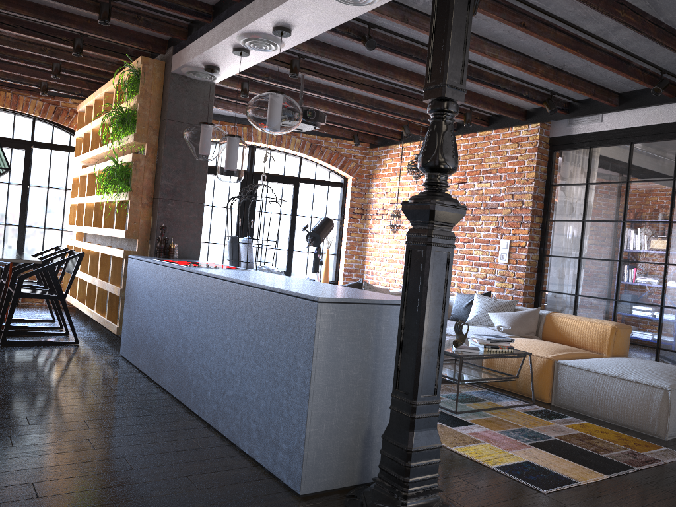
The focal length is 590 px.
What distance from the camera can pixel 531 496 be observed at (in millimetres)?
2689

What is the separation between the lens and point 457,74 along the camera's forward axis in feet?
7.74

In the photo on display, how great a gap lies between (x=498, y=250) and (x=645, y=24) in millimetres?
3129

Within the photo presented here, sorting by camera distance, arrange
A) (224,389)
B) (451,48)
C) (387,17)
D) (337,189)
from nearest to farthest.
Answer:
1. (451,48)
2. (224,389)
3. (387,17)
4. (337,189)

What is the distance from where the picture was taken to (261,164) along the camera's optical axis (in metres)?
45.6

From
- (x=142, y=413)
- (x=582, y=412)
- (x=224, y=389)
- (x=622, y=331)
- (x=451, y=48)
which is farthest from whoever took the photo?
(x=622, y=331)

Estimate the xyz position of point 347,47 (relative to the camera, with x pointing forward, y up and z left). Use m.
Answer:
(4.88, 1.74, -0.08)

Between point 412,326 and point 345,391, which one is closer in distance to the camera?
point 412,326

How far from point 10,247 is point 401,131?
39.6m

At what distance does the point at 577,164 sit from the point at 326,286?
12.9ft

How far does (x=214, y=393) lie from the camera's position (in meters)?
3.21

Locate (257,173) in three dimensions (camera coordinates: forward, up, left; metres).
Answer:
(8.41, 1.21, 1.15)

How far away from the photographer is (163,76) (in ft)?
16.6

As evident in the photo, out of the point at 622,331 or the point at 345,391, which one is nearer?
the point at 345,391

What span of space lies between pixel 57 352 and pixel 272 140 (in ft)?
14.3

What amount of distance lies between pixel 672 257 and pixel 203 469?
445cm

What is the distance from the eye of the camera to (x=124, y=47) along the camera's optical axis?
5390 mm

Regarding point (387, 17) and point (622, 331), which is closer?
point (387, 17)

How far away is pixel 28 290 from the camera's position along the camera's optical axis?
517 cm

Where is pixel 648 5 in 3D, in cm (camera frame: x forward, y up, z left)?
(362, 156, -192)

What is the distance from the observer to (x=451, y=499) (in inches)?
101

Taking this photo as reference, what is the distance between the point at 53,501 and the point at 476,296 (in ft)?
15.2

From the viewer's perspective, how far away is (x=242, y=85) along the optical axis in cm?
598
